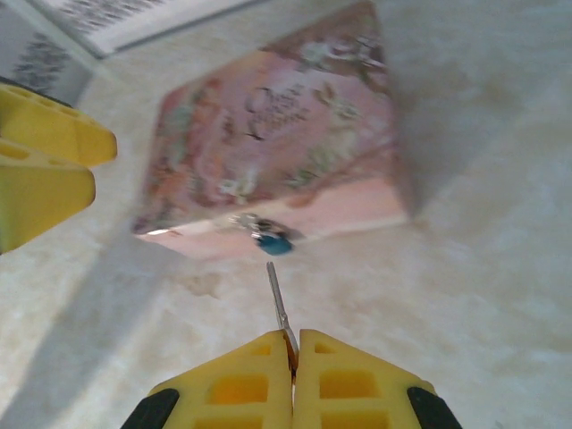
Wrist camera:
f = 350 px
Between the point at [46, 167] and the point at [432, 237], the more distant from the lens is the point at [432, 237].
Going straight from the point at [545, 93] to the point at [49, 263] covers 65.3 cm.
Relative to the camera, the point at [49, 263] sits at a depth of 53.9 cm.
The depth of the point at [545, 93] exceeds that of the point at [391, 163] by 5.5 cm.
